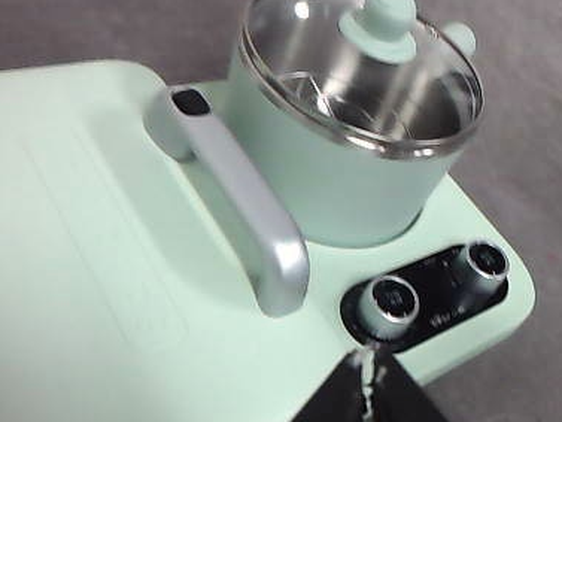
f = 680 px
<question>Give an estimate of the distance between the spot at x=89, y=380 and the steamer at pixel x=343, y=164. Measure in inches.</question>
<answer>Roughly 6.6 inches.</answer>
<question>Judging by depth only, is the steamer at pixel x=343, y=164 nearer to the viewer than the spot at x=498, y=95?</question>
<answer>Yes.</answer>
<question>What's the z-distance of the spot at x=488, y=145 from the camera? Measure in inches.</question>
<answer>Roughly 25.2 inches.</answer>
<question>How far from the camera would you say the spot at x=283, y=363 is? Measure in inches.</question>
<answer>Roughly 12.7 inches.</answer>
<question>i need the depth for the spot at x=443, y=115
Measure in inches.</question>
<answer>Roughly 16.7 inches.</answer>
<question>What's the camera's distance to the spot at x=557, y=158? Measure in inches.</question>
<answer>Roughly 26.0 inches.</answer>
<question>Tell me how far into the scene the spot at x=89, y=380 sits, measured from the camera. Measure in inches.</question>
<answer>Roughly 11.6 inches.</answer>
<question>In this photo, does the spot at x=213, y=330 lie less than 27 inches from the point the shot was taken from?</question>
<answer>Yes.</answer>
